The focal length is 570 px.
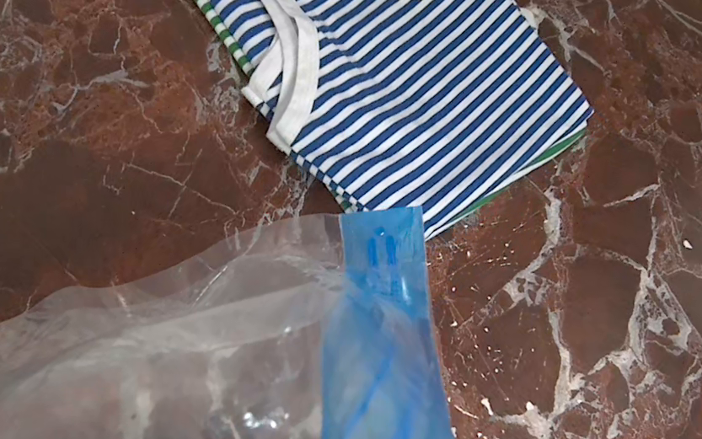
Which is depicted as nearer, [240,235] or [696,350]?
[240,235]

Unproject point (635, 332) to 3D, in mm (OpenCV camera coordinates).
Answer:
(192, 74, 384)

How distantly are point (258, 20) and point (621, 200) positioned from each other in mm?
280

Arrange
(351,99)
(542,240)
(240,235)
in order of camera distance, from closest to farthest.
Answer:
(240,235) < (351,99) < (542,240)

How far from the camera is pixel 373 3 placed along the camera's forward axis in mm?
388

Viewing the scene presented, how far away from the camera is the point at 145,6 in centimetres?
35.7

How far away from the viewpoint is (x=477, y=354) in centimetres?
34.3

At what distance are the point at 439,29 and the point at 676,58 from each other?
0.234 meters

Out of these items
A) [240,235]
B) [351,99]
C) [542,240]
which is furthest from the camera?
[542,240]

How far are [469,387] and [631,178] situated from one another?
0.683ft

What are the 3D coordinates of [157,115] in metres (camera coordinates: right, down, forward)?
(-0.113, -0.055, 0.334)

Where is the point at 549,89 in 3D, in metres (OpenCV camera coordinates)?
(0.136, -0.081, 0.405)

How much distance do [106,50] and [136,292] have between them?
13.8cm

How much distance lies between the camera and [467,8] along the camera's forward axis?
1.336ft

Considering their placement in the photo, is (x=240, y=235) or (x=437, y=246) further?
(x=437, y=246)

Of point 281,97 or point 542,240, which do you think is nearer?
point 281,97

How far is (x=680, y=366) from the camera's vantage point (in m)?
0.386

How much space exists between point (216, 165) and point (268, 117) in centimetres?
4.3

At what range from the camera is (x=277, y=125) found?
13.00 inches

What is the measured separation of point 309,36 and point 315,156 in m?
0.073

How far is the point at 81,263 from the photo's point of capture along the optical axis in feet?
0.959

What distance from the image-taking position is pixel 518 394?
13.45 inches

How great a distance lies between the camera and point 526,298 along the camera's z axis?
0.367 metres
